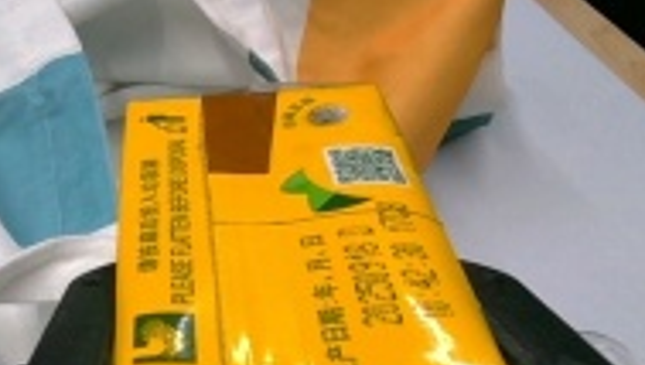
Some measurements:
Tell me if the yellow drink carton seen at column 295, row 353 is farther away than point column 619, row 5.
no
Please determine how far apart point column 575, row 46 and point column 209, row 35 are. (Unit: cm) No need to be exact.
25 centimeters
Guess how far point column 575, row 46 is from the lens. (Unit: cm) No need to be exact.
52 centimeters
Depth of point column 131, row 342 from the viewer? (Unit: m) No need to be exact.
0.07 meters
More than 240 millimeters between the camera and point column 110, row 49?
yes
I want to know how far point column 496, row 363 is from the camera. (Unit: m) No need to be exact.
0.07 meters
